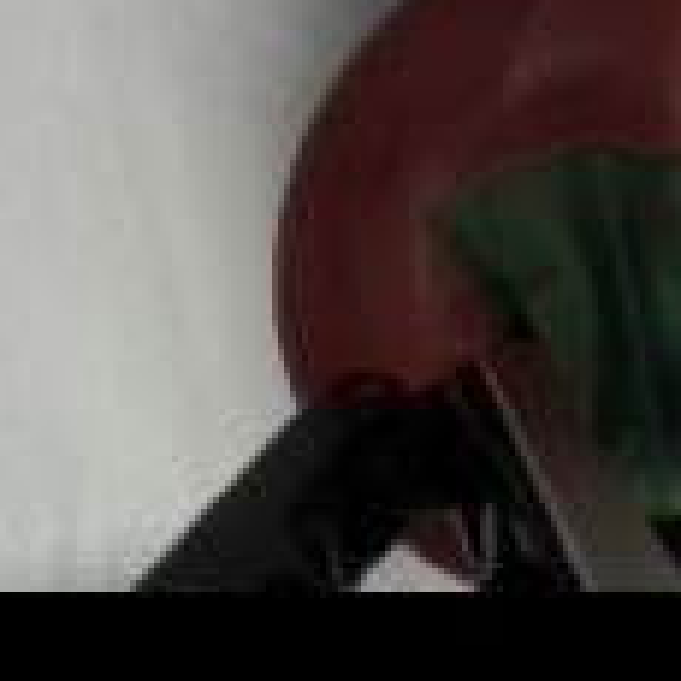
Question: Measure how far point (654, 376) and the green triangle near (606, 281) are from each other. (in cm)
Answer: 1.9 cm.

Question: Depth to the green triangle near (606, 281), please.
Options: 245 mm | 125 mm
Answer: 125 mm

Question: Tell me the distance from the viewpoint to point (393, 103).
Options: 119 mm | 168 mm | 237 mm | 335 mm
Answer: 168 mm

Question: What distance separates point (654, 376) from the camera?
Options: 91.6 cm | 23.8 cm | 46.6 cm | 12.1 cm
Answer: 12.1 cm

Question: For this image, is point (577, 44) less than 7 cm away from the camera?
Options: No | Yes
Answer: No

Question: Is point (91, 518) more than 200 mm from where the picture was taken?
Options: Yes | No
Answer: Yes

